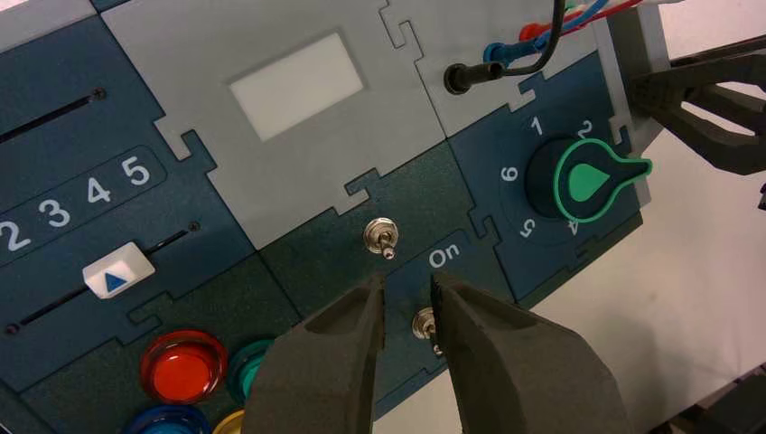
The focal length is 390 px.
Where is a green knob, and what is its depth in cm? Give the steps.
Pixel: (578, 174)
Endpoints: (528, 169), (623, 187)
Apparent size = √((623 - 528)² + (187 - 169)²) = 97 px
Real size ≈ 5.3 cm
Depth = focal length · real size / apparent size = 390 · 5.3 / 97 = 21.3 cm
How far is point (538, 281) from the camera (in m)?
0.226
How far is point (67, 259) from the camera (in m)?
0.143
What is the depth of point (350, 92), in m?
0.169
